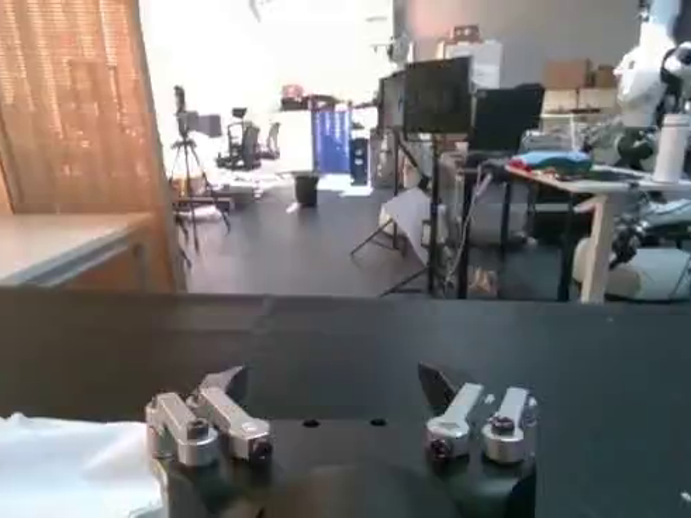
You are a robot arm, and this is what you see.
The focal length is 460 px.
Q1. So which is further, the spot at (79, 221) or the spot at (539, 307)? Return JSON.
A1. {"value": "spot at (79, 221)"}

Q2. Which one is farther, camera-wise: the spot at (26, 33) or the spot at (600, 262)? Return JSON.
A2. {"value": "spot at (600, 262)"}

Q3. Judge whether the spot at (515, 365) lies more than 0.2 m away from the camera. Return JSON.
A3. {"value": true}

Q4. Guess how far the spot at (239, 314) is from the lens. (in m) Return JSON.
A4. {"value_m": 0.606}

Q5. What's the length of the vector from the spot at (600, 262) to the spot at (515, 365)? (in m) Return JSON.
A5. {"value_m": 1.344}

